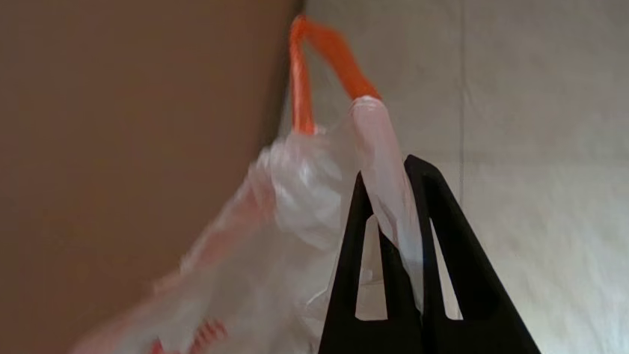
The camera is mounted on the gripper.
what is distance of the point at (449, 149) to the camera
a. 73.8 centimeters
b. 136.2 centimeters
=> a
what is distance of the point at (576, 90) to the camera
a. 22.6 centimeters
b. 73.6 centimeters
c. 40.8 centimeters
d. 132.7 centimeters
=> b
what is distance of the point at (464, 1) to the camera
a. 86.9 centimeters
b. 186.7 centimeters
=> a
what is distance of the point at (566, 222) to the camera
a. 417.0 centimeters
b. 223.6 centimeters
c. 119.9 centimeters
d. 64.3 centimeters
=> d
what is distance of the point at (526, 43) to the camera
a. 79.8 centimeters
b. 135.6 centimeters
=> a
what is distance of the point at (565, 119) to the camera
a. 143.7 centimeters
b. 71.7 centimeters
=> b
